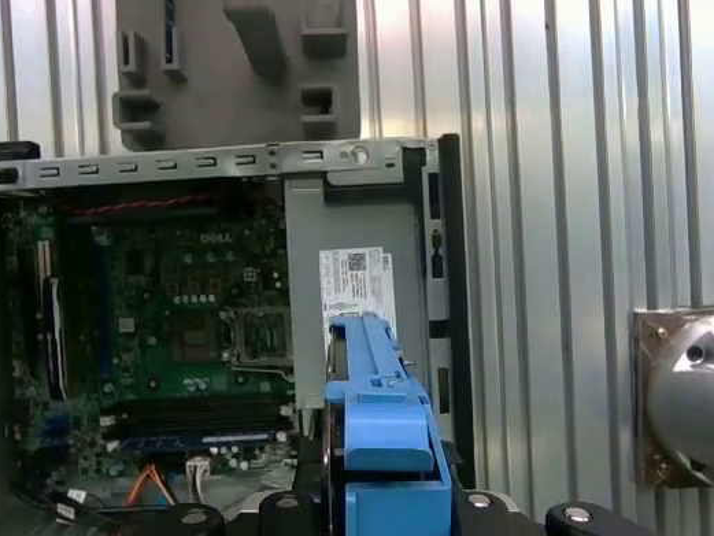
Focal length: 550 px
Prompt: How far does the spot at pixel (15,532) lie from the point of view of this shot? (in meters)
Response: 0.410

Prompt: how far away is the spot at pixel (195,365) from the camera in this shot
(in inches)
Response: 18.0

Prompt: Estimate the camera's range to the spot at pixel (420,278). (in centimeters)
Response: 32.1

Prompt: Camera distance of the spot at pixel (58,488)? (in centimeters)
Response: 44.2

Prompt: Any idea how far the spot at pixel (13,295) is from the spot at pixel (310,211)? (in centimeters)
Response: 30.0

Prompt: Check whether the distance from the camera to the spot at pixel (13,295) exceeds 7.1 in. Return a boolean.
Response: true

